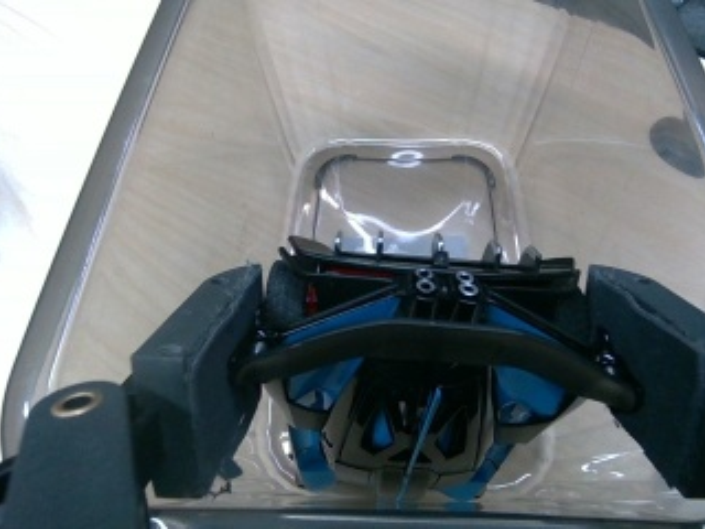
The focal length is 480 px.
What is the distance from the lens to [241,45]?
21.2 cm

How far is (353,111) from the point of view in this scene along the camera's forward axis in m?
0.298

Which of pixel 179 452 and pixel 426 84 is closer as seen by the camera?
pixel 179 452

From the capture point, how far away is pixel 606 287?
0.084 metres

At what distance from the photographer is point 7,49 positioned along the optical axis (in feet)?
1.202

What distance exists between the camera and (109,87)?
1.113ft

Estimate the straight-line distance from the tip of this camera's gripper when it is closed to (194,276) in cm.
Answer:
17.7

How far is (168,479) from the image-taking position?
70 mm

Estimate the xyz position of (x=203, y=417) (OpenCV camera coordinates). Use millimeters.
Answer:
(-21, 22, 69)

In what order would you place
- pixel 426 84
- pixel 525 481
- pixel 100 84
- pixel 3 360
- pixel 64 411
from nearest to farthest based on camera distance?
1. pixel 64 411
2. pixel 525 481
3. pixel 3 360
4. pixel 426 84
5. pixel 100 84

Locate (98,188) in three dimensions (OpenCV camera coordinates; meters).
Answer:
(-0.066, -0.020, 0.128)

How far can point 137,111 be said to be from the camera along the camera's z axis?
140 mm

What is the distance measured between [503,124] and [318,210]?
4.76 inches

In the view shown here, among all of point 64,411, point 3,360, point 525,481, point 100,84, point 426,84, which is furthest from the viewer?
point 100,84

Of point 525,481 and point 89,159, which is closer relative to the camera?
point 525,481

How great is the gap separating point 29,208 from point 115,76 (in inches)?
4.54

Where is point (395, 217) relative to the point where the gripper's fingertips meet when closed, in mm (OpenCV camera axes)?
(9, -35, 156)

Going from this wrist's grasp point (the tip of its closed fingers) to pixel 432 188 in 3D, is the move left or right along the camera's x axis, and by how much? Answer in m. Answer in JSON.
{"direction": "right", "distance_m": 0.031}

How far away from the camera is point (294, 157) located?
0.964 feet

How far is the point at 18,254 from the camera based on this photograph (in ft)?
0.899

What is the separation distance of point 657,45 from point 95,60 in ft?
1.181

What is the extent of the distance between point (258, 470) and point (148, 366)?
0.161m

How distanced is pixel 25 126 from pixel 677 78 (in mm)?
365

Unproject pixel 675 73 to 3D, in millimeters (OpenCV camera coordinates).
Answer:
(92, -54, 129)

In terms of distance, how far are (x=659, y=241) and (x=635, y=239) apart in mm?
13

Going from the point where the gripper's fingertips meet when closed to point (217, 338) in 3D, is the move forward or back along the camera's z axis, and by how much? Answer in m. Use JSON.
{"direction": "back", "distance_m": 0.038}

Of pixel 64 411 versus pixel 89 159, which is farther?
pixel 89 159
